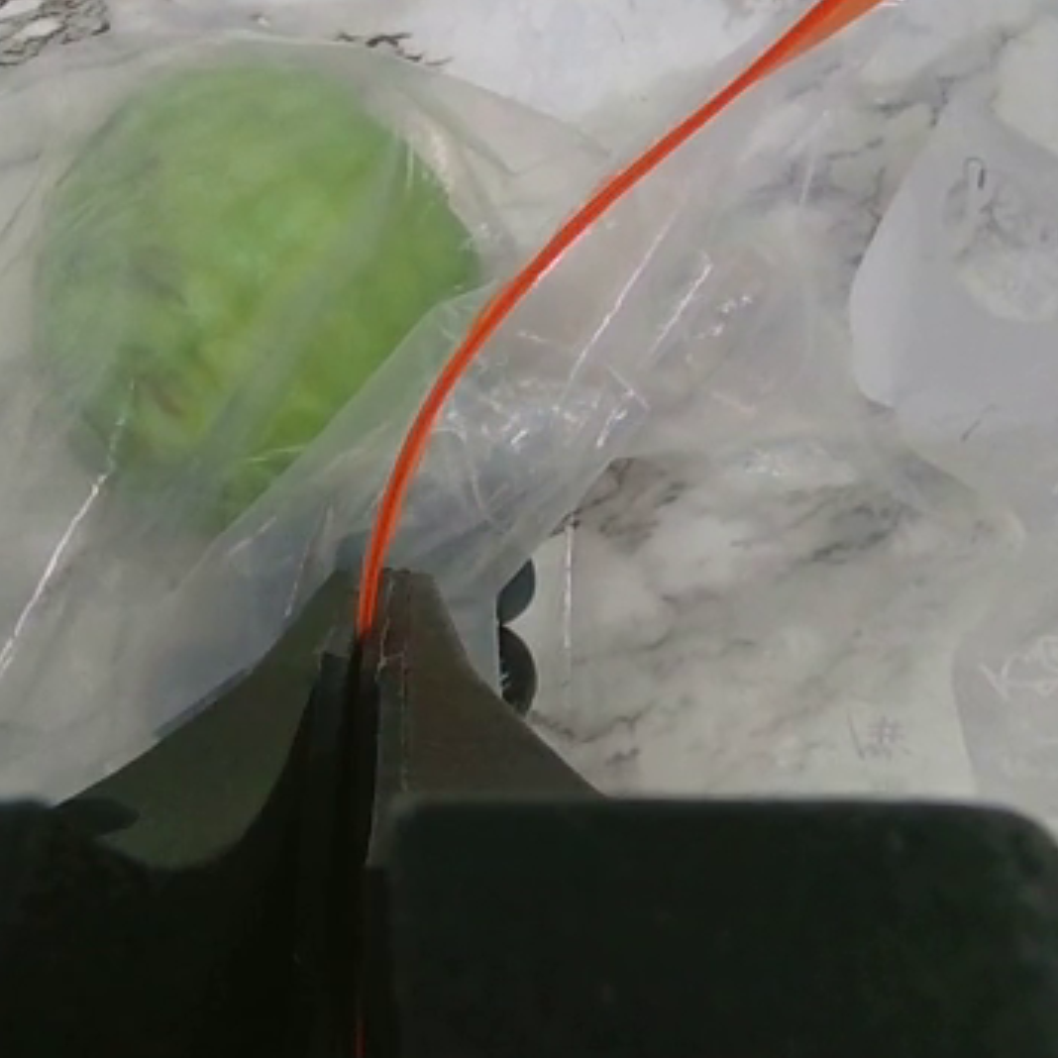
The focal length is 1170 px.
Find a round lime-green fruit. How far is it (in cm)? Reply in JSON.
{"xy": [248, 274], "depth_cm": 21.0}
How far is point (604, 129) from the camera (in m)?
0.25
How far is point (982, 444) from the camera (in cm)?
27.5
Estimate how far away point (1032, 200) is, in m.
0.29
